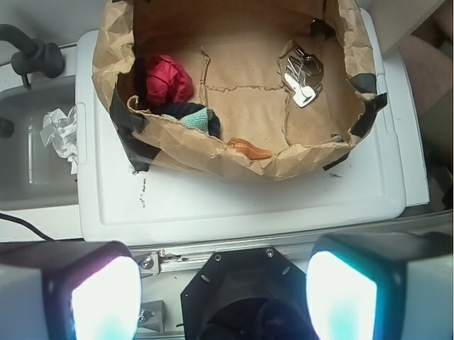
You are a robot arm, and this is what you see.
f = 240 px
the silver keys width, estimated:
55 millimeters
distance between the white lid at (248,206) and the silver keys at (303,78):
178 millimeters
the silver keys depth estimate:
295 millimeters
